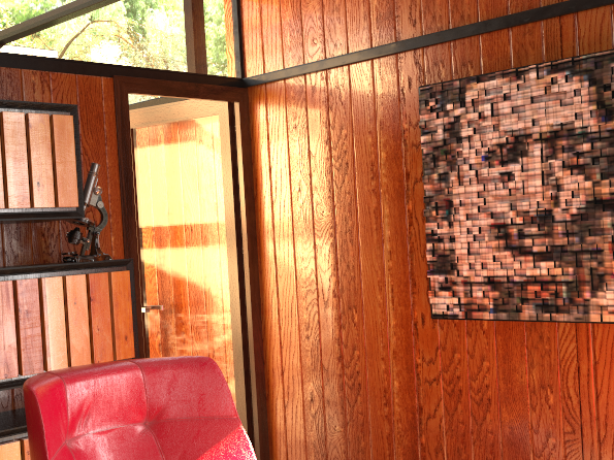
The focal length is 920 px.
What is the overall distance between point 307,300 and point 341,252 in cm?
29

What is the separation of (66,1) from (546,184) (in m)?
1.89

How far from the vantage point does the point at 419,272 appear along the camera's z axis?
11.7ft

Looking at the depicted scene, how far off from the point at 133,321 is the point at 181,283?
1092mm

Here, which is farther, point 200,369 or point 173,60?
point 173,60

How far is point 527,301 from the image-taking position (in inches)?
127

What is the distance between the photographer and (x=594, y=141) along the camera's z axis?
3043 mm

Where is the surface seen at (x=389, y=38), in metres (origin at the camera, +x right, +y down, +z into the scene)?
(0.32, -0.74, 3.62)

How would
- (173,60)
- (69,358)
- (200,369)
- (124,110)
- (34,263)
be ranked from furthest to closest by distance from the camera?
1. (173,60)
2. (124,110)
3. (34,263)
4. (69,358)
5. (200,369)

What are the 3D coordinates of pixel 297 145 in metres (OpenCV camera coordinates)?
(-0.04, -0.36, 3.96)

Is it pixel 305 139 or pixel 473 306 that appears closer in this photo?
pixel 473 306

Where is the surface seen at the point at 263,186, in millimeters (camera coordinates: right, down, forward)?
(-195, -196, 4100)

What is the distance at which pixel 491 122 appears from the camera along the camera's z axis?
3.26 m

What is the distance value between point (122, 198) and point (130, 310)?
571 millimetres

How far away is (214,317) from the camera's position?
4229mm

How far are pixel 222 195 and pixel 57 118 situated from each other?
1.27 m

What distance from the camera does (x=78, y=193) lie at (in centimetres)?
309

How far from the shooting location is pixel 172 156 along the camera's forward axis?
4330mm

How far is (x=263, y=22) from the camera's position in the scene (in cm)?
406

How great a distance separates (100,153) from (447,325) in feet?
4.87

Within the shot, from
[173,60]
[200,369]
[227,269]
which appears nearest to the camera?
[200,369]

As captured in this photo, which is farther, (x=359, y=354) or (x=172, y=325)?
(x=172, y=325)

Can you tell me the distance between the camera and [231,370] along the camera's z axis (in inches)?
165
